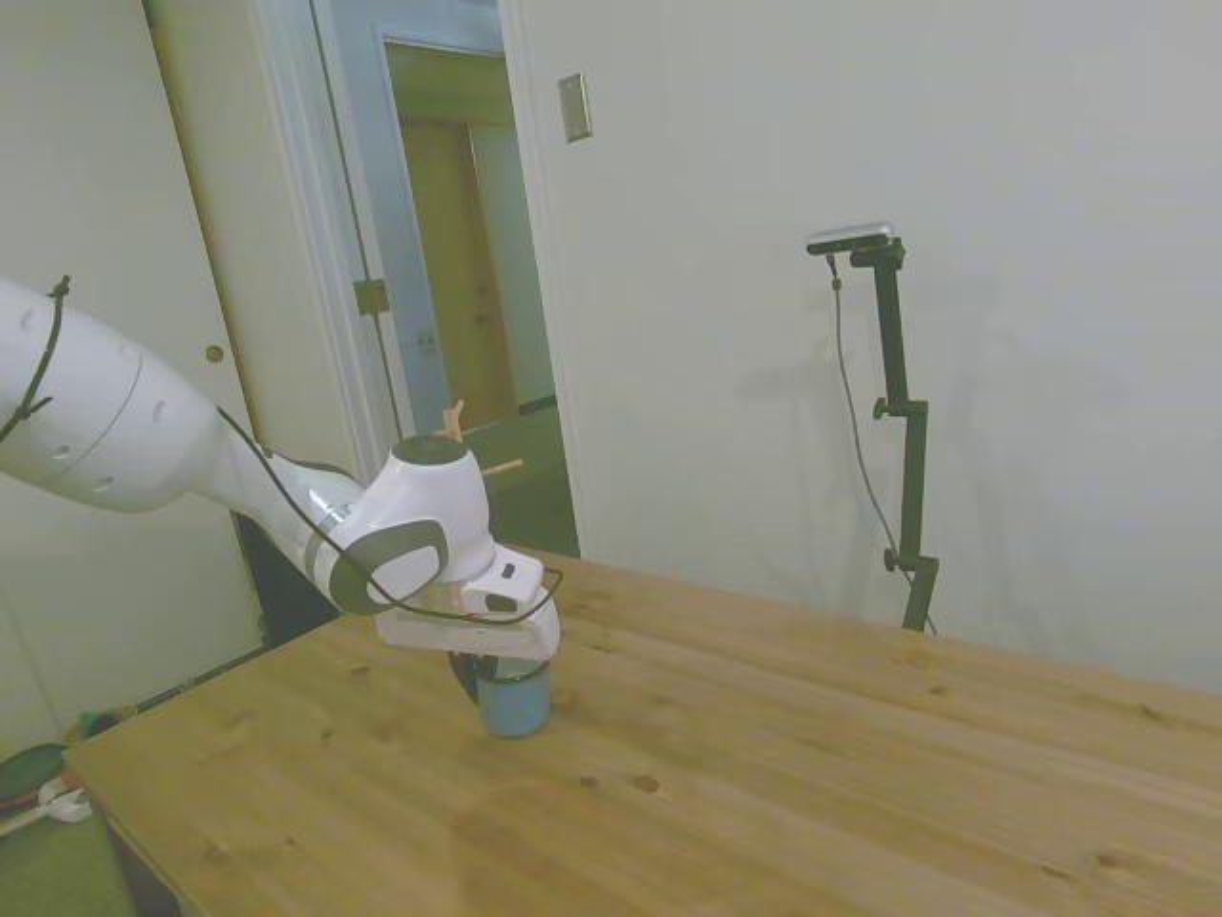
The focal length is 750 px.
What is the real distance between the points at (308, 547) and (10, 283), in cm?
29.9
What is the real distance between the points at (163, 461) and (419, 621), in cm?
36.9
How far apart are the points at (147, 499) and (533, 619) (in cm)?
37.3
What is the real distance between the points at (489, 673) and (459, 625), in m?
0.079
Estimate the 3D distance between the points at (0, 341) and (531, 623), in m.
0.490
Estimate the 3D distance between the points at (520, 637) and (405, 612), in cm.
12.8
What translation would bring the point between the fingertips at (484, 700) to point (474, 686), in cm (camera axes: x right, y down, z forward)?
-0.6, -2.4, -2.8
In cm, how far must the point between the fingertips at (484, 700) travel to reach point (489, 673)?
6.4
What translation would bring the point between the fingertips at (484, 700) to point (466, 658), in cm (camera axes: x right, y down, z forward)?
-1.0, -6.3, -5.1
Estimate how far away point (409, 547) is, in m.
0.651
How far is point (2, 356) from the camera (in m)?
0.412
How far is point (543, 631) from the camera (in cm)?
76.5
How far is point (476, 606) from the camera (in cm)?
74.3
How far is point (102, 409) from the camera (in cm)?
45.0
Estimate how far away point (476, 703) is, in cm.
86.6
